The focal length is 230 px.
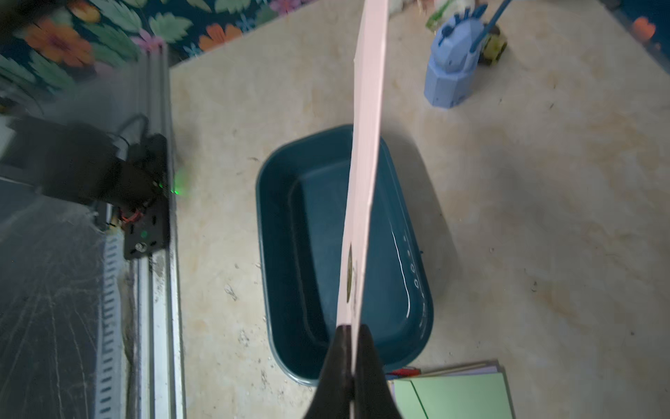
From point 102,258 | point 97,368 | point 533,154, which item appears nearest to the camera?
point 533,154

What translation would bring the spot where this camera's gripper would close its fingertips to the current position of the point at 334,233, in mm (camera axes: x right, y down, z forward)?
(-14, -14, 227)

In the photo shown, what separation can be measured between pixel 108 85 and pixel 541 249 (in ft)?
2.727

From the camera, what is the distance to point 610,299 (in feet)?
0.812

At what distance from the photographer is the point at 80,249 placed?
0.394 metres

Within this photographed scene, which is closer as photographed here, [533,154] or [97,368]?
[533,154]

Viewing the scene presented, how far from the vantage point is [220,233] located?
1.174 feet

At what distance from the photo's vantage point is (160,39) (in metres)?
0.487

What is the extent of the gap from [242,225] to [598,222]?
45.6cm

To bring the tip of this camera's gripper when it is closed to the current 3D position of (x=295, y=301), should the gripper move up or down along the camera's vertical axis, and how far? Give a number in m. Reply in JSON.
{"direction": "down", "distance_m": 0.062}

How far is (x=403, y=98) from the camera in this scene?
1.197 ft

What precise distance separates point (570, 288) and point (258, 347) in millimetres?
370

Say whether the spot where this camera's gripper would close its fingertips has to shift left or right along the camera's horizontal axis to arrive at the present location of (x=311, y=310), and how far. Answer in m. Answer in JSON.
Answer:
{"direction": "left", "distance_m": 0.042}

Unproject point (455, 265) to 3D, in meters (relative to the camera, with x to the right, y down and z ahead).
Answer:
(0.135, 0.069, 0.284)

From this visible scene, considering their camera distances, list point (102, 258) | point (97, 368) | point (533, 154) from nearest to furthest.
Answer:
point (533, 154) → point (97, 368) → point (102, 258)

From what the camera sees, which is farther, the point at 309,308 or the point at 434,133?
the point at 434,133

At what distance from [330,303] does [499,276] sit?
0.202 meters

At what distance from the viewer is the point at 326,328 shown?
28.9cm

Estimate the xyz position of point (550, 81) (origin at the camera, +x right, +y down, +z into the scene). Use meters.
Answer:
(0.290, -0.162, 0.330)

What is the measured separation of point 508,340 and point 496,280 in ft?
0.192

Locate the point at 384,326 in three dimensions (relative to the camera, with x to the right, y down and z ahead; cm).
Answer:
(4.8, 13.5, 27.8)

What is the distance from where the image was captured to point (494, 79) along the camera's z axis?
0.345 m

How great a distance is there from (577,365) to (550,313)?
0.047 m

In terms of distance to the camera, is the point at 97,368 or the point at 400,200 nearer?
the point at 400,200

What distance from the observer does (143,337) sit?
333mm

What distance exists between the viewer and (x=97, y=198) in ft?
1.025

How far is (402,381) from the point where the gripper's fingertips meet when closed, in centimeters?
21.8
